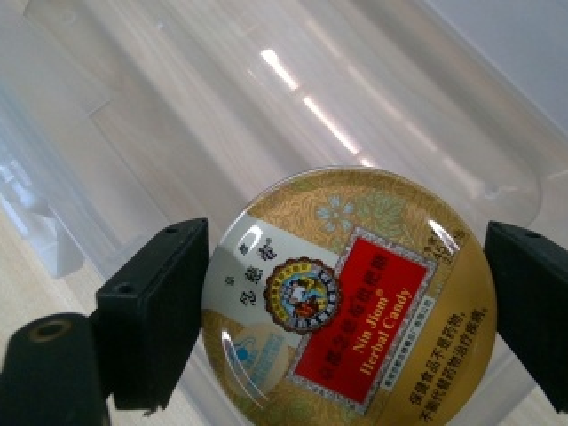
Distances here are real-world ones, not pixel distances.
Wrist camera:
* **the point at (368, 61)–the point at (419, 206) distance:** 0.182 m
* **depth order the point at (368, 61) vs the point at (405, 295) - farther:** the point at (368, 61)
* **the point at (313, 311) depth from viewpoint:** 0.076 m
* **the point at (384, 370) ↔ the point at (508, 201) distance:** 0.174 m
* **far object the point at (410, 130) vs the point at (384, 370):** the point at (410, 130)
* **measured distance the point at (405, 295) to the point at (410, 130):** 0.166 m
